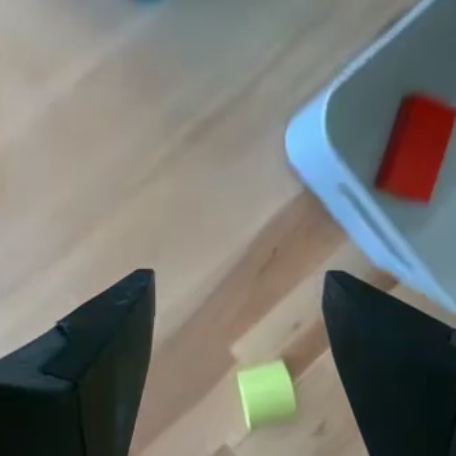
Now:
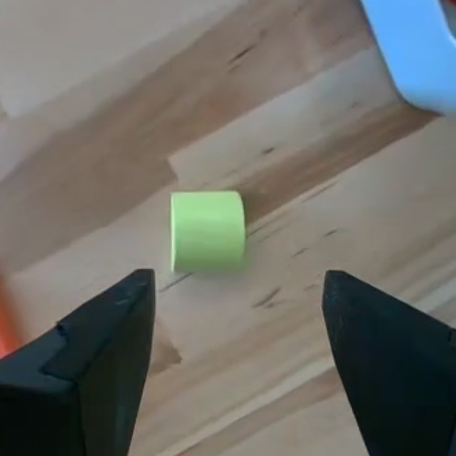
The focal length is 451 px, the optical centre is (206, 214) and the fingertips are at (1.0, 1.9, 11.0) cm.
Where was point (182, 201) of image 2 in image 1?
[245, 377]
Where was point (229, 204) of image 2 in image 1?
[277, 371]
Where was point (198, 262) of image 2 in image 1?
[266, 419]
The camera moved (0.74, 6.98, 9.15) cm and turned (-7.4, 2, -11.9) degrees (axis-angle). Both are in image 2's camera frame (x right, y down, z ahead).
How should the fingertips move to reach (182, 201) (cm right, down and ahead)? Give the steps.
In image 1: (245, 377)
Lens distortion: small
Without the rotation = (245, 377) rotated by (7.4, -2, 11.9) degrees = (201, 317)
Shift in y = 317 - 201 = 116 px
Pixels from centre = 317 - 214 = 103 px
Depth = (focal length × move down - pixels from centre × move ahead) / shift = (451 × 6.98 - 103 × 9.15) / 116 = (3147.98 - 942.45) / 116 = 2205.53 / 116 = 19.0 cm
Right of the camera = (x - centre x) × depth / focal length = (182 - 206) × 19.0 / 451 = -1.0 cm
Down from the camera = (y - centre y) × depth / focal length = (201 - 214) × 19.0 / 451 = -0.5 cm
From the fingertips = (right, down, depth) - fingertips = (-1.0, -0.5, 19.0) - (1.0, 1.9, 11.0) = (-2.0, -2.4, 8.0) cm
Would the fingertips close on that exact spot? no
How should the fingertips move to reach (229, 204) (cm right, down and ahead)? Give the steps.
In image 1: (277, 371)
Lens distortion: small
Without the rotation = (277, 371) rotated by (7.4, -2, 11.9) degrees = (232, 317)
Shift in y = 317 - 204 = 113 px
Pixels from centre = 317 - 214 = 103 px
Depth = (focal length × move down - pixels from centre × move ahead) / shift = (451 × 6.98 - 103 × 9.15) / 113 = (3147.98 - 942.45) / 113 = 2205.53 / 113 = 19.5 cm
Right of the camera = (x - centre x) × depth / focal length = (229 - 206) × 19.5 / 451 = 1.0 cm
Down from the camera = (y - centre y) × depth / focal length = (204 - 214) × 19.5 / 451 = -0.4 cm
From the fingertips = (right, down, depth) - fingertips = (1.0, -0.4, 19.5) - (1.0, 1.9, 11.0) = (0.0, -2.3, 8.5) cm
Would the fingertips close on that exact spot? no
